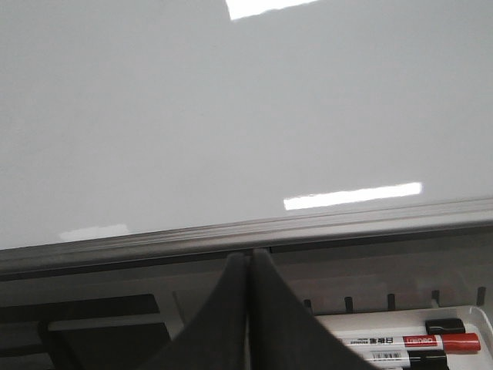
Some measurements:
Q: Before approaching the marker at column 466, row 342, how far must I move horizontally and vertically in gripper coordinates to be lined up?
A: right: 19.5 centimetres, down: 18.6 centimetres
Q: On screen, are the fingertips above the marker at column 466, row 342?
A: yes
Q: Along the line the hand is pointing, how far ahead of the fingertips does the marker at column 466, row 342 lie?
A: about 16.4 centimetres
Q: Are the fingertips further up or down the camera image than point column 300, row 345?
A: up
